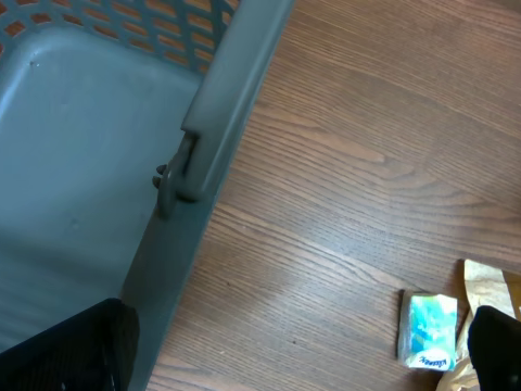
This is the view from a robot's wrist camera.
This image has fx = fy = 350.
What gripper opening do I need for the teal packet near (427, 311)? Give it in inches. About 2.1 in
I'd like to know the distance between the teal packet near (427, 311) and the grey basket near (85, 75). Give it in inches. About 16.4 in
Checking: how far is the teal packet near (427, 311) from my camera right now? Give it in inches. About 14.0 in
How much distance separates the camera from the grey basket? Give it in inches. About 13.7 in
